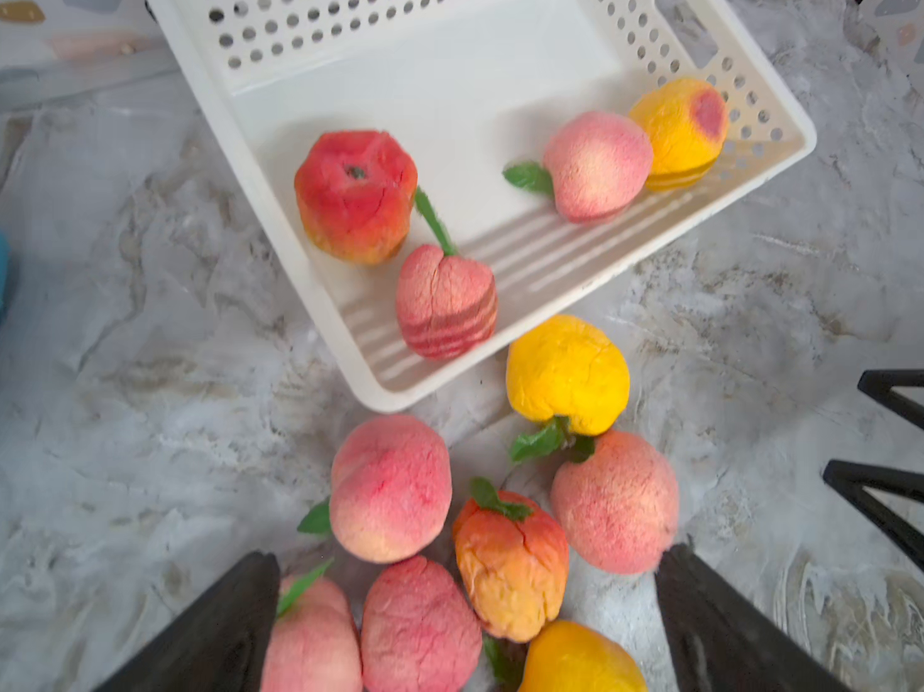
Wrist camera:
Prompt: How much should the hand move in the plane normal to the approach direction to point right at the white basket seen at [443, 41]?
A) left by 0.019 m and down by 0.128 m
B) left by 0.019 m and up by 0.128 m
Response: B

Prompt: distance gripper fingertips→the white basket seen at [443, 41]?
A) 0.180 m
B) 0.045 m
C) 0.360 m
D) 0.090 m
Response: C

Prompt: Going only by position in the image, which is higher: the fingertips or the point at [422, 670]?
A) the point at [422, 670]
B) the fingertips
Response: B

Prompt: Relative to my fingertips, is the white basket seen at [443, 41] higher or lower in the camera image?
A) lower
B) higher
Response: B

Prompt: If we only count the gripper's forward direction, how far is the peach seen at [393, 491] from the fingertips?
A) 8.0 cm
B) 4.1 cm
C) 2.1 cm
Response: A

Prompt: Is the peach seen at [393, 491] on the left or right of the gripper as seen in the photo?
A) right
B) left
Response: B

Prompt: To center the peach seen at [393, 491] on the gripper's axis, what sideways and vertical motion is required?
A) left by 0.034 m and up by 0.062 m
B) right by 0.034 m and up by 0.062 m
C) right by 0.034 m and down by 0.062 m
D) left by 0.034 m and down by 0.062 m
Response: D

